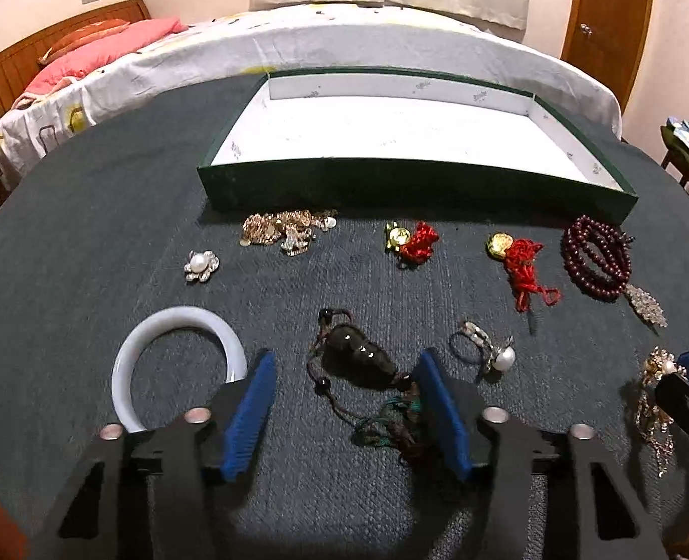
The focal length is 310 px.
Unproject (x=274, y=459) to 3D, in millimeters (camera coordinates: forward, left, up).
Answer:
(101, 27, -68)

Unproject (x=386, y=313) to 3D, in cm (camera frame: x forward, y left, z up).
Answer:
(14.1, -1.9, -1.5)

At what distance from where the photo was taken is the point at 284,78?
28.8 centimetres

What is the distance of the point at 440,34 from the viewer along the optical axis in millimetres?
424

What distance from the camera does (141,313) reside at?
13.8 cm

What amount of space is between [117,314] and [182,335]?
49 millimetres

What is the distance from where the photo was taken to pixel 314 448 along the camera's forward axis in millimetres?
104

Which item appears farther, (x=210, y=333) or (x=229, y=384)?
(x=210, y=333)

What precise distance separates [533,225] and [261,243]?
0.573ft

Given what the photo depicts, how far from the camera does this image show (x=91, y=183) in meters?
0.22

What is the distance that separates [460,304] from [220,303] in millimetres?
117

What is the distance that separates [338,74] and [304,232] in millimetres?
231

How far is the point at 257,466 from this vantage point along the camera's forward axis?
0.10m

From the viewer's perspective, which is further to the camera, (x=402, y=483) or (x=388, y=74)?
(x=388, y=74)

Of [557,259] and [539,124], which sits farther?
[539,124]

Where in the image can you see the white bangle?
(174, 350)

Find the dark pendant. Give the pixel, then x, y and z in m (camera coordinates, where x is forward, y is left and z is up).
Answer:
(357, 355), at (0.117, -0.005, -0.029)

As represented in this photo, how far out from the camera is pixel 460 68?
1.516 ft

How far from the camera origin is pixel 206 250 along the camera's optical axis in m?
0.17
